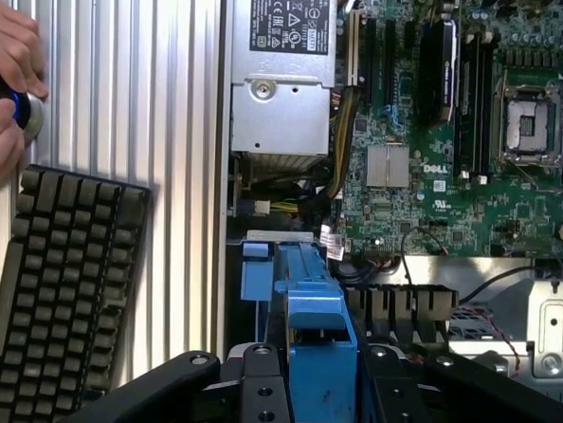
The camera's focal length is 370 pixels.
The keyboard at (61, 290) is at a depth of 36.7 cm.
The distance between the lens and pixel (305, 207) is 32.3 cm.
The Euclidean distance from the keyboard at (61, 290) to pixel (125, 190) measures 11.8 cm.
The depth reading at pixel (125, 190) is 37.1 cm.
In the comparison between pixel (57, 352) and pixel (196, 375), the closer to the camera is pixel (196, 375).
